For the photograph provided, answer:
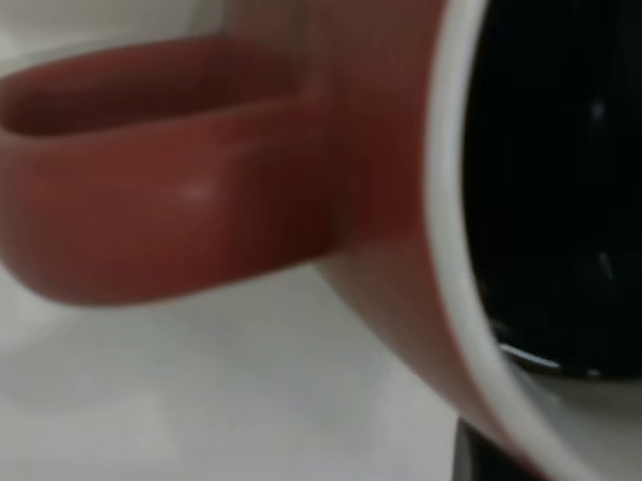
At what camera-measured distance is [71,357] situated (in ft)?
0.56

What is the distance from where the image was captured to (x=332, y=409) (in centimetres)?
18.6

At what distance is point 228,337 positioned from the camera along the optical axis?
17.7cm

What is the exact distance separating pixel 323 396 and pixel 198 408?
2.5 centimetres

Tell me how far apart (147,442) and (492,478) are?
96 mm

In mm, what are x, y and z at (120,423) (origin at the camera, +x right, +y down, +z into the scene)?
(-39, 36, 178)

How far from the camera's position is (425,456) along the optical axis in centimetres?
19.3

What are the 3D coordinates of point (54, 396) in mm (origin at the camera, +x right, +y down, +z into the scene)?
(-51, 30, 174)

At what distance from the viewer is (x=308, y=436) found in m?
0.19

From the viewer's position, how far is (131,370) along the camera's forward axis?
175mm

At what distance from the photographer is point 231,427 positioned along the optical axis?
0.18 m

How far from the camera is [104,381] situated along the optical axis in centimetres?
17.5

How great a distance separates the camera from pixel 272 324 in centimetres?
17.8

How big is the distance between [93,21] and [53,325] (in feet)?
0.18

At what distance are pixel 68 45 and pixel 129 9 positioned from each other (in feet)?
0.04

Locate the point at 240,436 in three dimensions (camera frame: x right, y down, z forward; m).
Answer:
(-0.016, 0.040, 0.184)

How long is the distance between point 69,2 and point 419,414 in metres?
0.10
